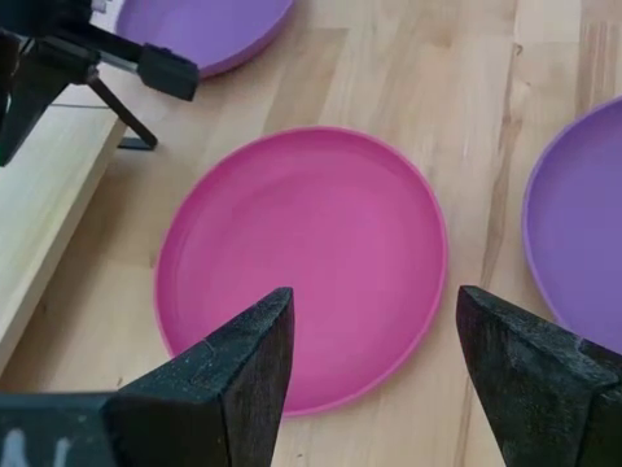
How far away along the pointing direction is the magenta plate at <311, 215> from the gripper fingertips, in metres?
Roughly 0.19 m.

Is the magenta plate at <311, 215> to your left, gripper-wise?
yes

